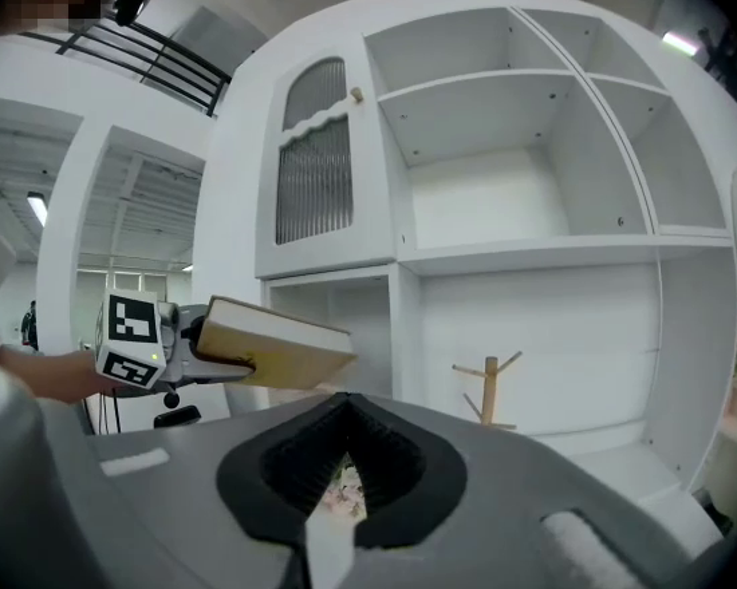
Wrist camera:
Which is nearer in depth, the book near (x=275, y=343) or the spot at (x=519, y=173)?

the book near (x=275, y=343)

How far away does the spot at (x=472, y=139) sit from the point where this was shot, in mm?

approx. 387 millimeters

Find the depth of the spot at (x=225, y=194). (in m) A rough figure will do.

approx. 0.88 meters

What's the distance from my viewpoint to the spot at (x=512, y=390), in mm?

approx. 400 millimeters

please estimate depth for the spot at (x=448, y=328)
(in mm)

approx. 467 millimeters

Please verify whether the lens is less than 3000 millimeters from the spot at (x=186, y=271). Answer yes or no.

no

